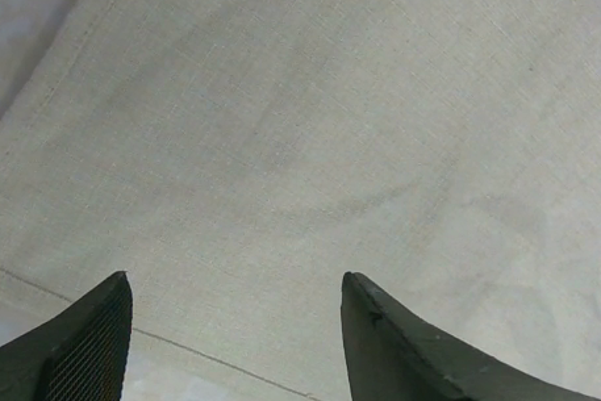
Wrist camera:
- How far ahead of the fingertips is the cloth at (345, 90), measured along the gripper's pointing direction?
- roughly 10.9 cm
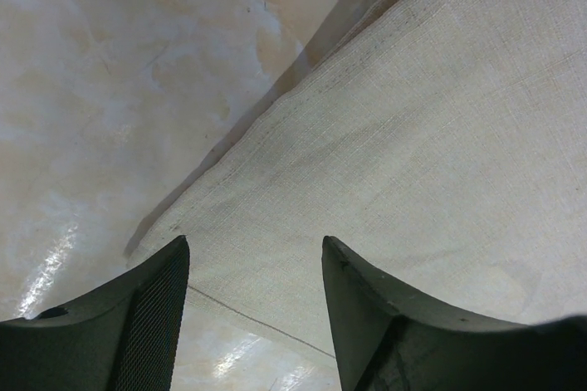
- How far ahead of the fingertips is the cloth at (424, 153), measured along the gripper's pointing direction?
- roughly 5.7 cm
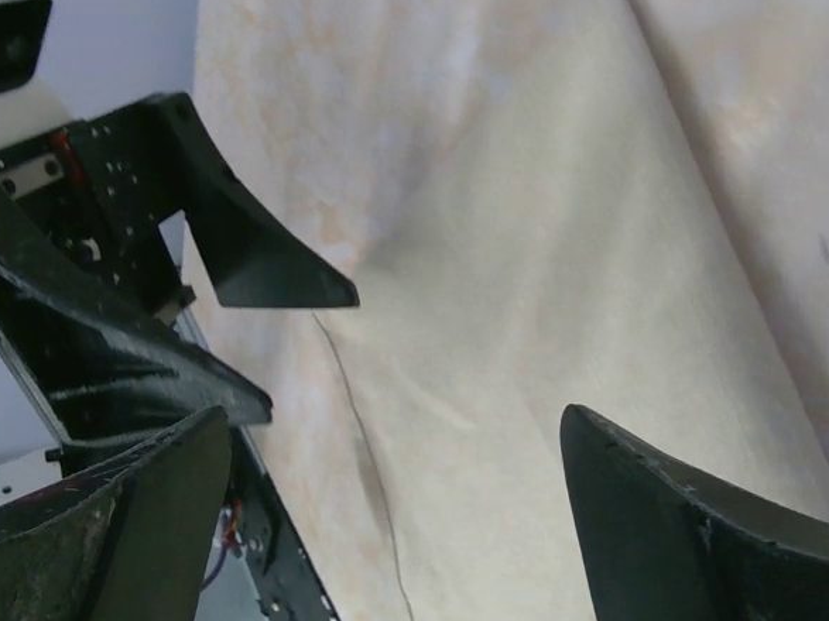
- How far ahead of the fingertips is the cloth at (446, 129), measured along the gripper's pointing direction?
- roughly 16.6 cm
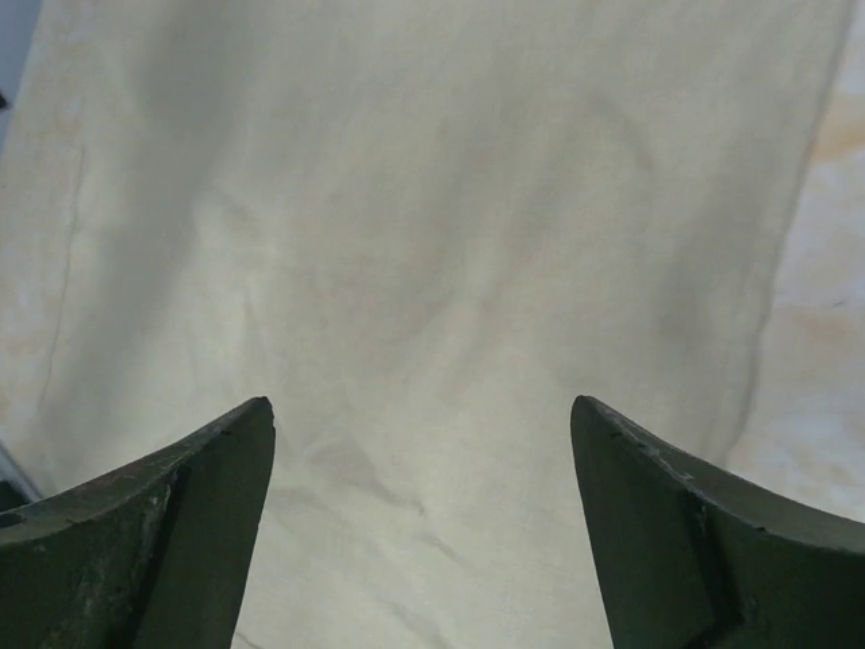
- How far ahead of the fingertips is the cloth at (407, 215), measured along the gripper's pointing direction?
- roughly 16.6 cm
